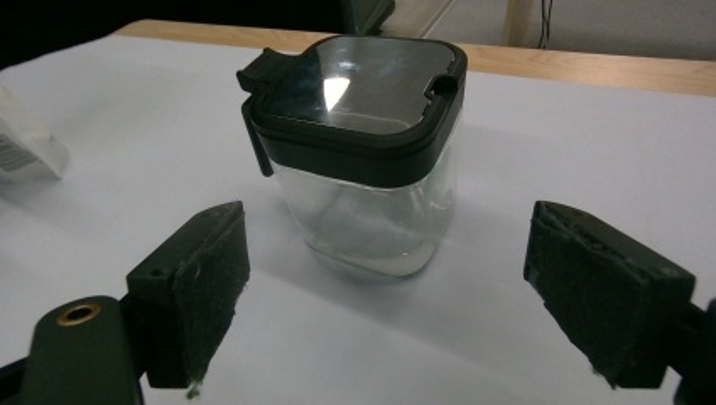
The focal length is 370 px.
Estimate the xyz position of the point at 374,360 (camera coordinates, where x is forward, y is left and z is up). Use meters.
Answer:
(0.156, -0.007, -0.067)

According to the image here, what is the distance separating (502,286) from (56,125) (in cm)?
39.4

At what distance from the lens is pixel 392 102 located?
130 mm

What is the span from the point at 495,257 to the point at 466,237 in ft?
0.058

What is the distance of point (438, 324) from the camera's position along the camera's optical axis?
163mm

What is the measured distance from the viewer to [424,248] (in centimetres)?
18.9

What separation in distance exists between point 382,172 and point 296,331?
0.091 meters

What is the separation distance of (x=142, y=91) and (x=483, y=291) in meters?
0.356

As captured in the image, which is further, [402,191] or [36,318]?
[36,318]

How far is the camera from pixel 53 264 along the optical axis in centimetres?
21.9

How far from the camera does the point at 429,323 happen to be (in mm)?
164

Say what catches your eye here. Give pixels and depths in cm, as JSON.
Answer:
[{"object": "jar", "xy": [363, 159], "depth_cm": 12.2}]

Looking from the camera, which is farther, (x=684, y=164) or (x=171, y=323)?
(x=684, y=164)

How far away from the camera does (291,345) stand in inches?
6.52

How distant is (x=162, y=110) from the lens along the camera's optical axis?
0.324 meters

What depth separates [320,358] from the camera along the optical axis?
0.160m

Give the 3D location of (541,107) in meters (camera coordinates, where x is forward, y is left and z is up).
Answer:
(0.256, -0.129, 0.067)

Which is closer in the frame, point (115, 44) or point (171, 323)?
point (171, 323)
